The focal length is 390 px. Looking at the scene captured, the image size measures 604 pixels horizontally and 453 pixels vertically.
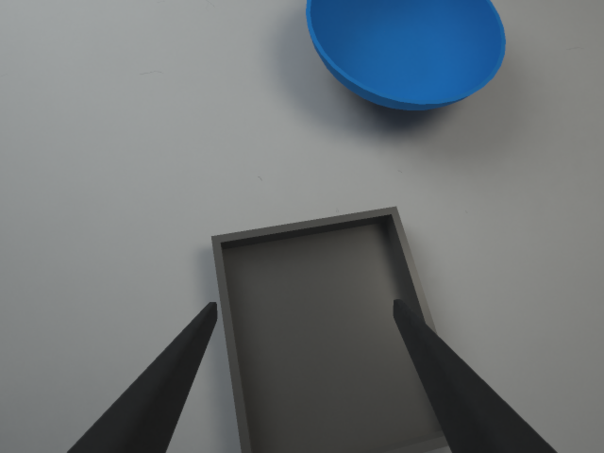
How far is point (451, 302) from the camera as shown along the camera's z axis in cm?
23.8

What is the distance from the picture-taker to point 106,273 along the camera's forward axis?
22.4 cm

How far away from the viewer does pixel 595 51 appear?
329mm

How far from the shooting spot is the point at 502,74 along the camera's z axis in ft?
1.02

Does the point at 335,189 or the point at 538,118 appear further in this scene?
the point at 538,118

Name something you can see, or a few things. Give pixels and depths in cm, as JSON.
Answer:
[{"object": "bowl", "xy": [409, 48], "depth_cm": 30.4}, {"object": "tray", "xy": [324, 337], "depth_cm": 22.0}]

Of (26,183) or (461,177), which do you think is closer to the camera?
(26,183)

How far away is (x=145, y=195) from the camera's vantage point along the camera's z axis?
244mm

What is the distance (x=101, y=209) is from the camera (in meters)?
0.24

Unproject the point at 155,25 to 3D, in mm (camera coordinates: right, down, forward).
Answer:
(-110, -150, 293)

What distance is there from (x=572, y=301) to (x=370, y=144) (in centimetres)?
16.2

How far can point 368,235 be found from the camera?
0.805 feet

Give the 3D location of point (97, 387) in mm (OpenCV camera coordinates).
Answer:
(-106, 83, 203)

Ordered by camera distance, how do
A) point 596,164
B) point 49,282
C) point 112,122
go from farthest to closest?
point 596,164 > point 112,122 > point 49,282

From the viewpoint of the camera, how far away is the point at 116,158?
25.1cm

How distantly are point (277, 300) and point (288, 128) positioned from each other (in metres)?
0.12

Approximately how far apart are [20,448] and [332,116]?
0.853 ft

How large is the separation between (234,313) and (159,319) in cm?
4.2
